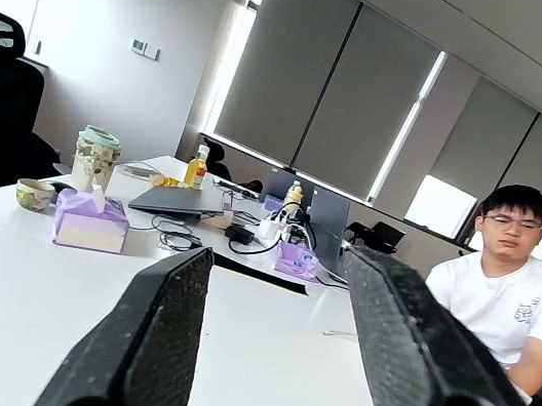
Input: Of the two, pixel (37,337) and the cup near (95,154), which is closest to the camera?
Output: Pixel (37,337)
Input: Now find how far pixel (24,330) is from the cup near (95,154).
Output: 47.4 centimetres
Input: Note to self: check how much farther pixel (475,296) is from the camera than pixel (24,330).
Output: 75.7 centimetres
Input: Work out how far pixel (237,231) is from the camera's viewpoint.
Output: 88.6 centimetres
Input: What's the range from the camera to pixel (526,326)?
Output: 94.8 centimetres
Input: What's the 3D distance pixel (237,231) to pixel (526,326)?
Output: 95.3 centimetres
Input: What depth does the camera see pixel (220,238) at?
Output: 82.8 centimetres
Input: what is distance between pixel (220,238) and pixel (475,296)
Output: 90.1 centimetres
